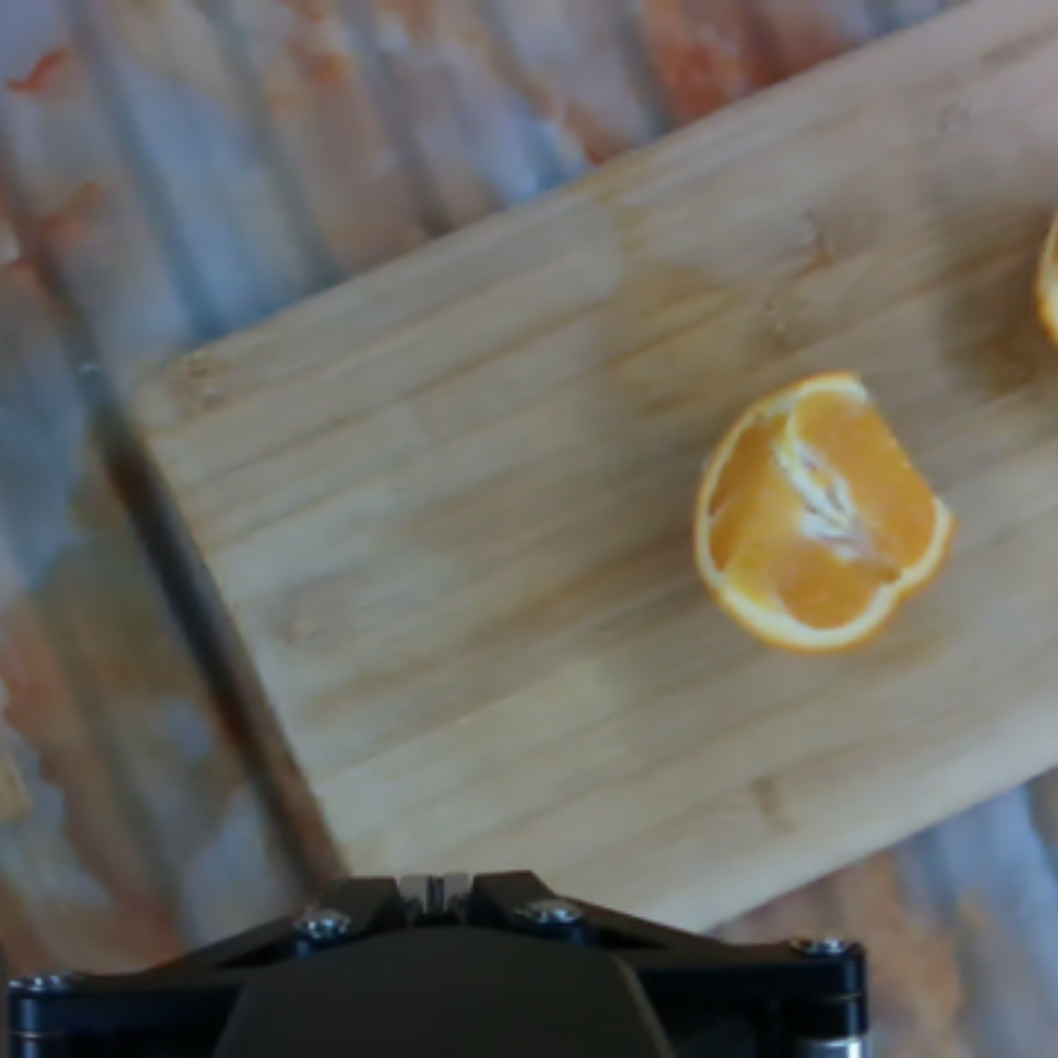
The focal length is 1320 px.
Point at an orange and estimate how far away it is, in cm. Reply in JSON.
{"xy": [821, 518], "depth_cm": 38.5}
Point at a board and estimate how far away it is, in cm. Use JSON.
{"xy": [427, 445], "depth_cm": 41.6}
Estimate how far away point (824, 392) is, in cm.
37.8
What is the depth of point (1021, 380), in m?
0.426
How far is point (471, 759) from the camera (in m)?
0.422
